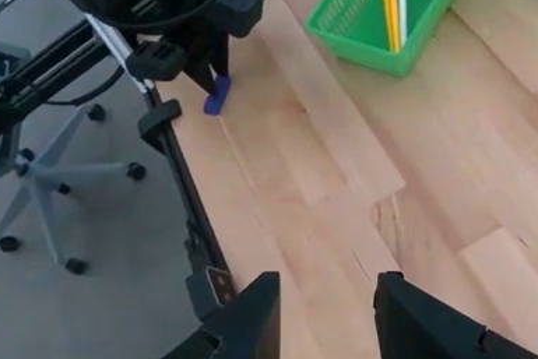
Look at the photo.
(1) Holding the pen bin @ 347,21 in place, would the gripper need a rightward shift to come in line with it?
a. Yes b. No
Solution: a.
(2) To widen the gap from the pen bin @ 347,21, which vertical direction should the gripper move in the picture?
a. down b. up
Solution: a.
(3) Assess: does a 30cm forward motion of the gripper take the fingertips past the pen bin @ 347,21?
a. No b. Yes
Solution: a.
